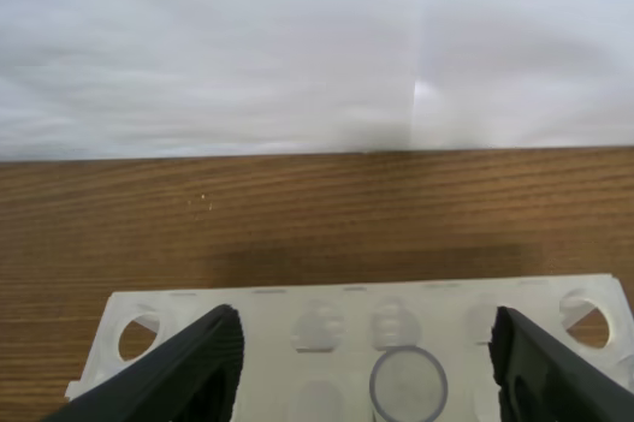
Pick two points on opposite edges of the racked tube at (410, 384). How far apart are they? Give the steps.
Actual size ≈ 2.5 cm
Opposite edges: (369, 384), (446, 384)
Size in the image = 446 - 369 = 77 px
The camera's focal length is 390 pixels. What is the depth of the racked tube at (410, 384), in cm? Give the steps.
Distance = focal length · actual size / size in the image = 390 · 2.5 / 77 = 12.7 cm
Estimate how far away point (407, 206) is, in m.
0.263
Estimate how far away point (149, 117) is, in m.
0.271
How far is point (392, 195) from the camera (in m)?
0.269
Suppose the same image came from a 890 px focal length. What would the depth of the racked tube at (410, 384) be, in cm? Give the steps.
Distance = focal length · actual size / size in the image = 890 · 2.5 / 77 = 28.9 cm
